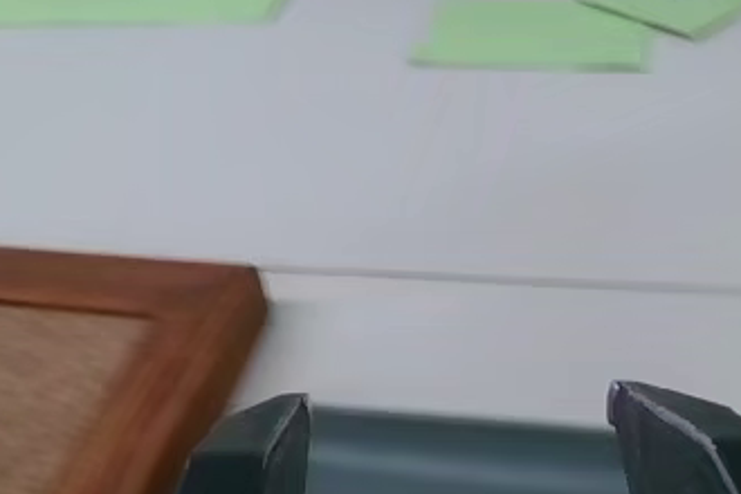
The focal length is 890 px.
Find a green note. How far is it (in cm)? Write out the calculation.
Pixel: (481, 32)
Endpoints: (432, 30), (650, 36)
Size in pixels = √((650 − 432)² + (36 − 30)²) = 218 px
True size ≈ 7.6 cm
Distance from the camera = focal length × true size ÷ size in pixels = 890 × 7.6 ÷ 218 = 31.0 cm
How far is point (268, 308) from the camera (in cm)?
21.5
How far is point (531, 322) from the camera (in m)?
0.206
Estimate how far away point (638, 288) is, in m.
0.211
